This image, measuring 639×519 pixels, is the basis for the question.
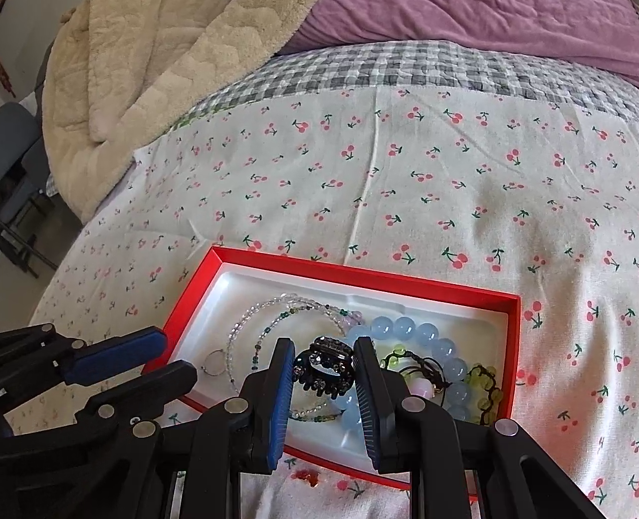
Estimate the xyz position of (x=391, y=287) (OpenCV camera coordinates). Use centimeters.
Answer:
(3.6, 1.4, 14.9)

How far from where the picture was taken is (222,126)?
0.349 meters

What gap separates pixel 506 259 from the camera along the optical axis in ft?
0.591

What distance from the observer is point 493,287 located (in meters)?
0.174

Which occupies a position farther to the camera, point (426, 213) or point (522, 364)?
point (426, 213)

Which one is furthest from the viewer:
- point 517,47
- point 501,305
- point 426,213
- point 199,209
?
point 517,47

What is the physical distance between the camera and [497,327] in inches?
4.95

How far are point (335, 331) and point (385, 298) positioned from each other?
3.0cm

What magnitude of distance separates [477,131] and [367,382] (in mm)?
251

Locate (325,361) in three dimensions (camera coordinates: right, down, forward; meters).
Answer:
(0.002, 0.038, 0.110)

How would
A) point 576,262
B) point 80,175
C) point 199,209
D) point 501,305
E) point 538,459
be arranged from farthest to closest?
1. point 80,175
2. point 199,209
3. point 576,262
4. point 501,305
5. point 538,459

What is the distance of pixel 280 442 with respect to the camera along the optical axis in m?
0.074

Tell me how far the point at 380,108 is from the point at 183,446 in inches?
11.84

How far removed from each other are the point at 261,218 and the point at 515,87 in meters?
0.299

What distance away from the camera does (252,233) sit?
0.251 meters

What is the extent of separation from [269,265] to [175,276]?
4.91 inches

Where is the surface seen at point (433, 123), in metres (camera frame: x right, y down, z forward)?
(0.104, -0.126, 0.252)

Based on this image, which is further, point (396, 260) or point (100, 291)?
point (100, 291)

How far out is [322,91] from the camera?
1.049ft

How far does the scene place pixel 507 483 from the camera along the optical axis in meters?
0.044

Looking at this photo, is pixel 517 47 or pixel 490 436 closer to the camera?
pixel 490 436

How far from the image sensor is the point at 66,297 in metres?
0.324

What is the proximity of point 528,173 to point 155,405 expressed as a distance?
11.91 inches
